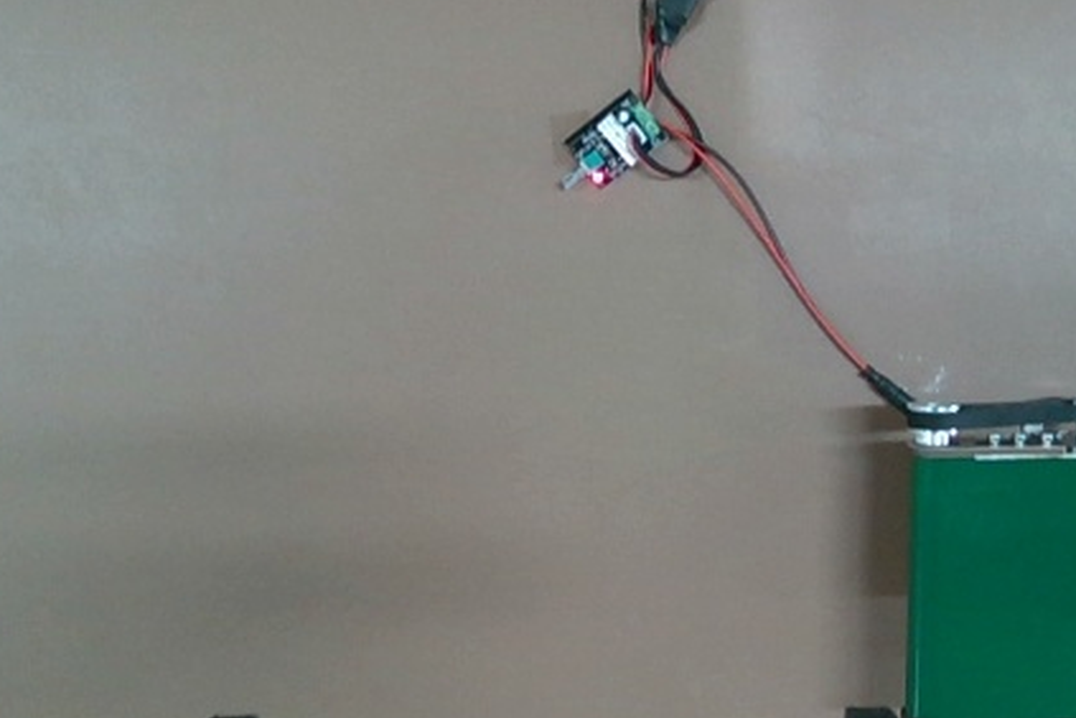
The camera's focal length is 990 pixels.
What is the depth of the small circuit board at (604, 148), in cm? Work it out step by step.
Real size: about 6.7 cm
Edge pixels: (559, 185), (651, 112)
Size in pixels = sqrt((651 - 559)^2 + (185 - 112)^2) = 117 px
Distance = focal length * real size / size in pixels = 990 * 6.7 / 117 = 56.7 cm
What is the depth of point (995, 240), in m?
0.585
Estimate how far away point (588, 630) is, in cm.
60.6
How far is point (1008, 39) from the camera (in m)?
0.573
